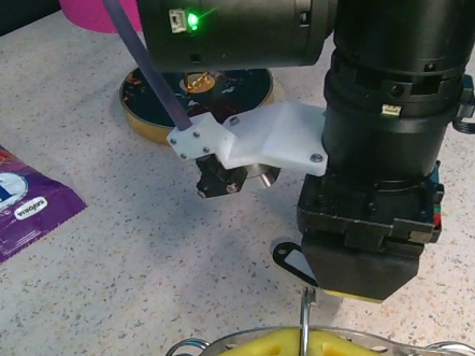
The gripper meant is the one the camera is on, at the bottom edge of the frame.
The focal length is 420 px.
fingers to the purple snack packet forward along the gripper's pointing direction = 201 mm
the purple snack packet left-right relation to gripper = left
